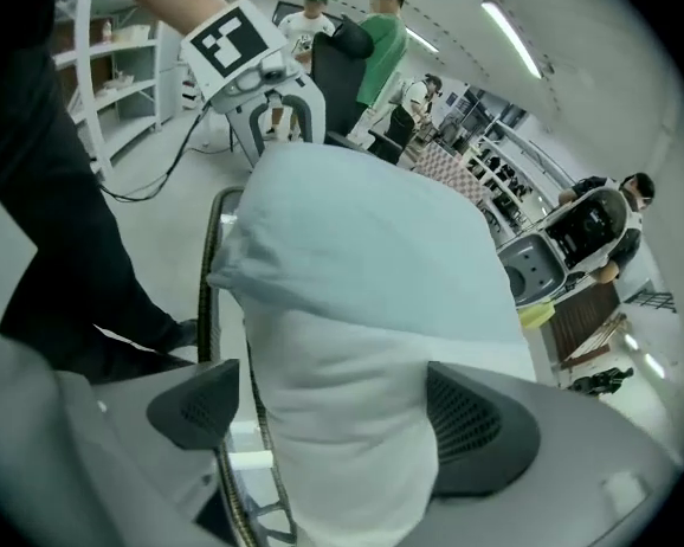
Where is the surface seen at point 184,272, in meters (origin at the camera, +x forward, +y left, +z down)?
(0.725, 0.813, -0.006)

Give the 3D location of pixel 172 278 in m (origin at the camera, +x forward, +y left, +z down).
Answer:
(0.686, 0.863, 0.025)

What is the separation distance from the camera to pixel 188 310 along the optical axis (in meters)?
0.655

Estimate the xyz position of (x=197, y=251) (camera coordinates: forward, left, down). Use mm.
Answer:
(807, 800, -125)

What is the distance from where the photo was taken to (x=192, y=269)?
754 mm

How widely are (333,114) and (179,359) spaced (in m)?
1.382

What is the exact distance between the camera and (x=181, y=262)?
2.441 ft

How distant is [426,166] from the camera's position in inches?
84.32

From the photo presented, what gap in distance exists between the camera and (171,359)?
49.1 centimetres

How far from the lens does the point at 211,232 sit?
0.198 metres

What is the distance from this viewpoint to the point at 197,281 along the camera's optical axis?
2.414 ft

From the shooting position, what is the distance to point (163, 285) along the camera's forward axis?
0.652 meters

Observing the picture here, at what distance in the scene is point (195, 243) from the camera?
82.6cm
